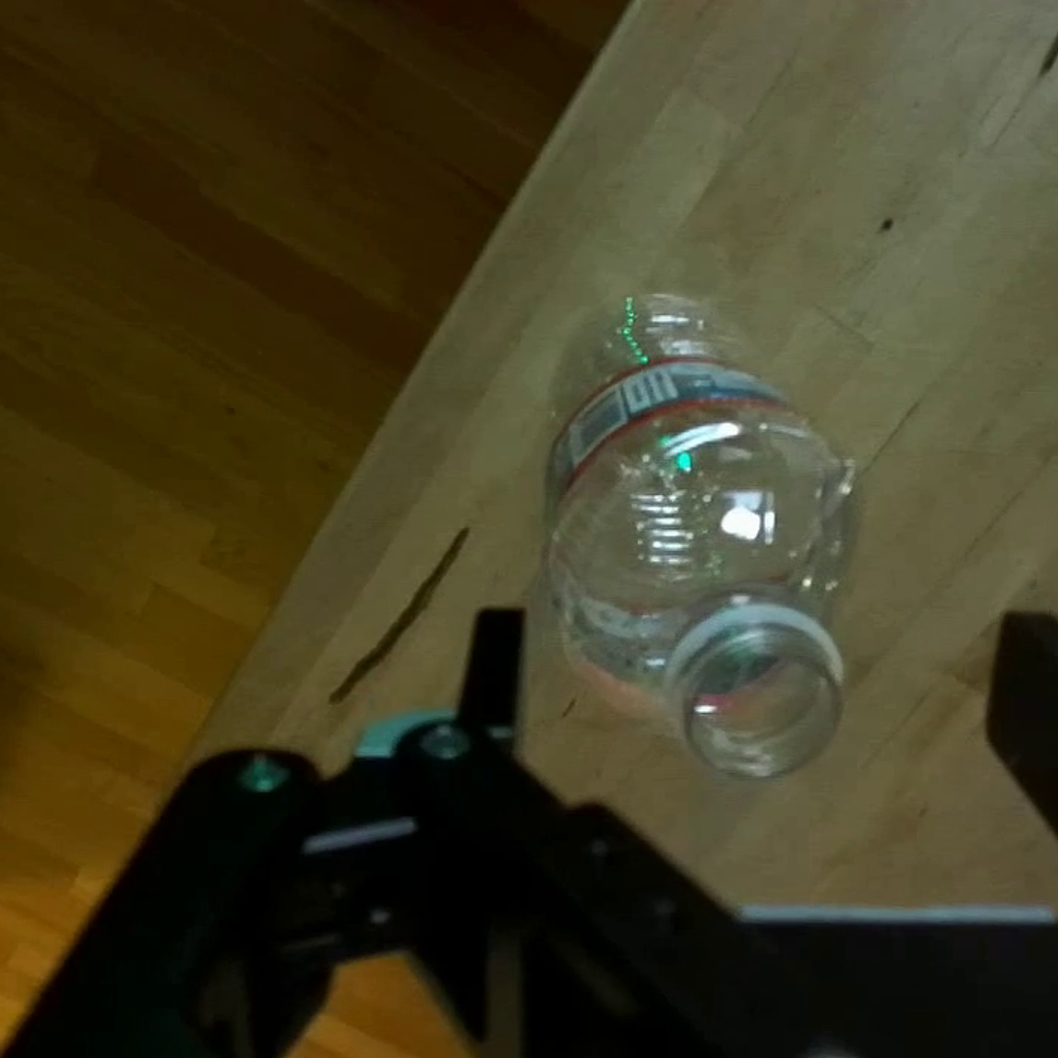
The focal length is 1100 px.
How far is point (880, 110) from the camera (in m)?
0.31
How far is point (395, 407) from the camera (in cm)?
35.0
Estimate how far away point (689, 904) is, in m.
0.09
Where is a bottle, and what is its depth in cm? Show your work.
Location: (695, 477)
Edges: (546, 527), (846, 542)
Size in pixels = √((846 - 546)² + (542 - 527)²) = 300 px
Real size ≈ 5.7 cm
Depth = focal length · real size / size in pixels = 1100 · 5.7 / 300 = 20.9 cm
